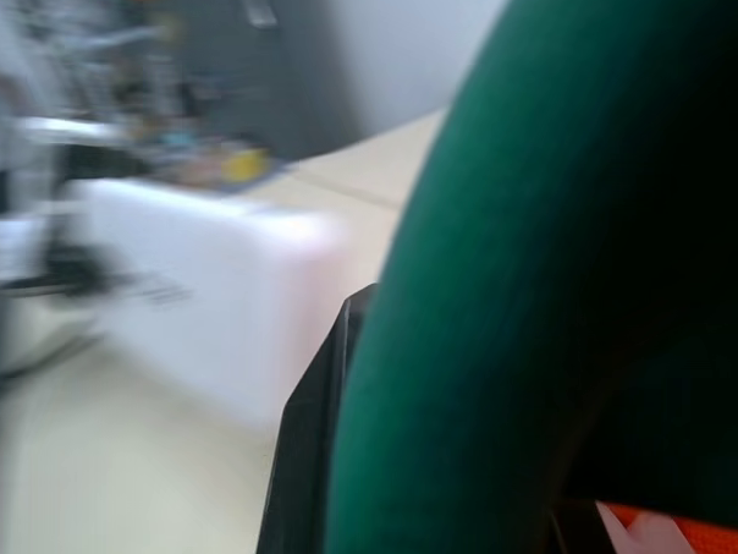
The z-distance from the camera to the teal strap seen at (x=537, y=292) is 4.9 centimeters.
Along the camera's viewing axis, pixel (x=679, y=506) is 6.2 centimeters out.
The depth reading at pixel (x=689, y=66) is 4.8 centimeters.
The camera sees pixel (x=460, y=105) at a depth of 5.6 centimeters.
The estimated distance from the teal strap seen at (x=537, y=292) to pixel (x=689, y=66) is 2.7 centimeters.
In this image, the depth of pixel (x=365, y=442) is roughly 5.4 centimeters.
